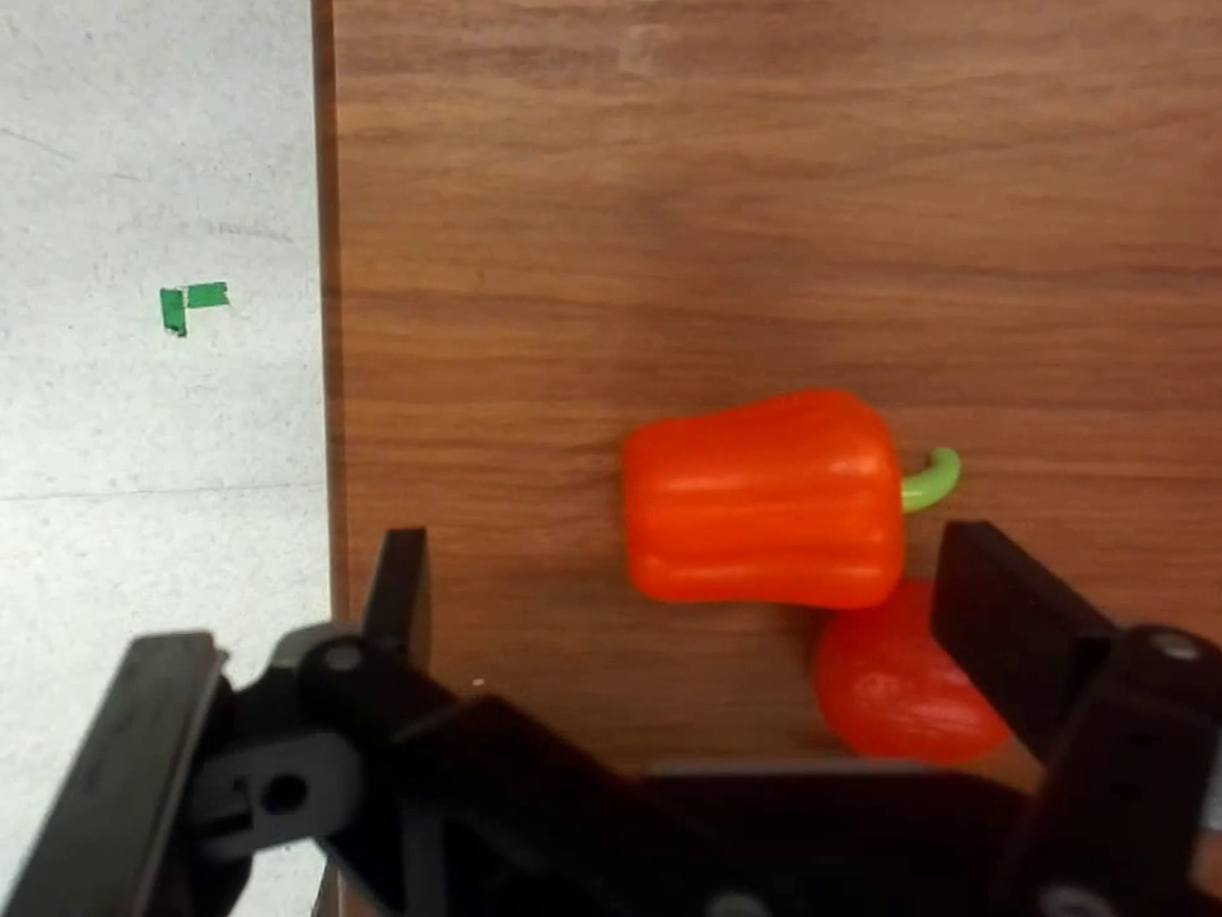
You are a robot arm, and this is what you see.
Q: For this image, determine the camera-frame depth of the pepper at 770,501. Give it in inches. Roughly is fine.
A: 8 inches
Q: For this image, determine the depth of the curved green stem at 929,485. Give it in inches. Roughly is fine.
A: 8 inches
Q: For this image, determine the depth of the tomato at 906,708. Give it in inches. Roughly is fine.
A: 8 inches
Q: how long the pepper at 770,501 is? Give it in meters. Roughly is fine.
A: 0.07 meters
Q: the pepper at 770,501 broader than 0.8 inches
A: yes
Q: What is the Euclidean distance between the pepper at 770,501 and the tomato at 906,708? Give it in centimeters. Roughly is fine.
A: 6 centimeters
